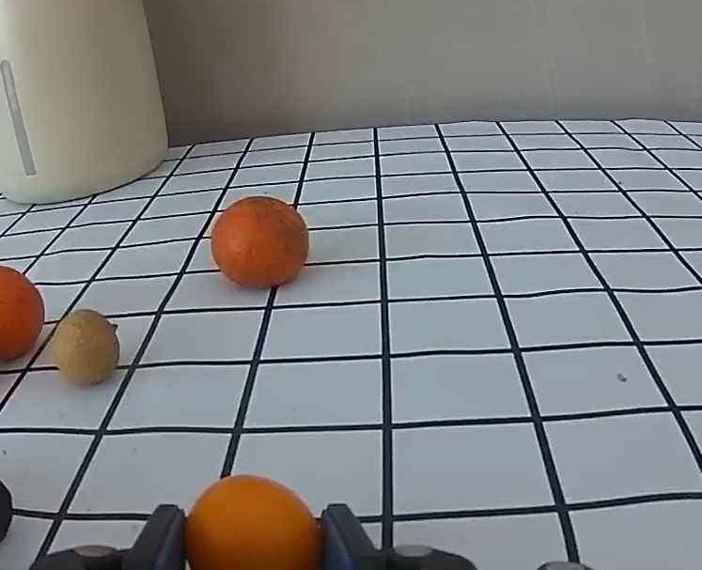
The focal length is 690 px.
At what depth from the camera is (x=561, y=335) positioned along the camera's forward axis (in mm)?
250

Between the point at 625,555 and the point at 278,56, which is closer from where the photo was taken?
the point at 625,555

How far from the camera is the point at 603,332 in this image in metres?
0.249

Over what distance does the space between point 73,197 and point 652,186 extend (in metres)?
0.365

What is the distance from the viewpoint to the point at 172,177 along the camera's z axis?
0.463 meters

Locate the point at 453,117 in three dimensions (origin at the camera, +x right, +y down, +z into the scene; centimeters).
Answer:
(8.3, -13.3, 54.5)

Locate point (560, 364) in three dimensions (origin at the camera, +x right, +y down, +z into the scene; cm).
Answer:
(7.2, 2.6, 23.3)

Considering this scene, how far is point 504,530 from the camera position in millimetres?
169

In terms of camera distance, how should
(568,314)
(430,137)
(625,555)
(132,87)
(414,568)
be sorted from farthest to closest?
(430,137) > (132,87) > (568,314) > (625,555) > (414,568)

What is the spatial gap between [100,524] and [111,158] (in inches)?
12.49

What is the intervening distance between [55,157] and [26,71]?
6.0 cm

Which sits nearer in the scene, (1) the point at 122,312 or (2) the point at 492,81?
(1) the point at 122,312

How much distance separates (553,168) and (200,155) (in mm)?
247

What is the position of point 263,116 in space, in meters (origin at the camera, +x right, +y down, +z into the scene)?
(-0.067, -0.135, 0.549)

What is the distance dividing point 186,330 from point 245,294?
34 millimetres

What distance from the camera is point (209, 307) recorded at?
0.288 metres

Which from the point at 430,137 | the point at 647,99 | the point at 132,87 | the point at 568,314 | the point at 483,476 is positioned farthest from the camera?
the point at 647,99

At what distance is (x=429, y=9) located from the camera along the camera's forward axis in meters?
0.511

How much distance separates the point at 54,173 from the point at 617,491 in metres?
0.386

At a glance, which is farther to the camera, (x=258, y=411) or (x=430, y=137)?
(x=430, y=137)

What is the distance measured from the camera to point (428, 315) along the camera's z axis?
10.61 inches

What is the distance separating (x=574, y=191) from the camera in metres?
0.381

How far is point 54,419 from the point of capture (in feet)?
0.738
